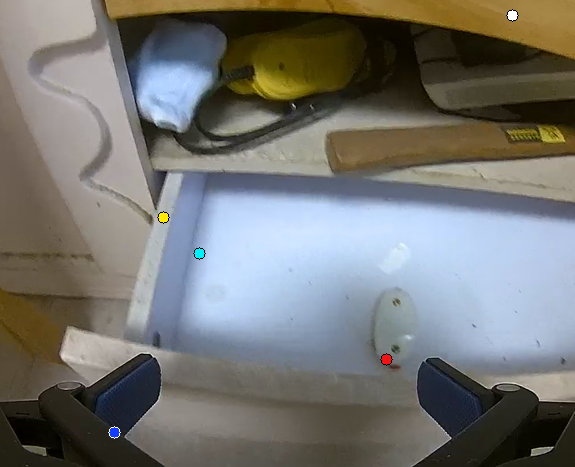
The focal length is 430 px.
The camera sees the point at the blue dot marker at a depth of 73 mm.
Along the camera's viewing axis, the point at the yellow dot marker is 275 mm out.
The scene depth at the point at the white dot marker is 170 mm.
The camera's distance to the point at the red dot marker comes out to 275 mm.
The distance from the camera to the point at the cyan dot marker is 338 mm.
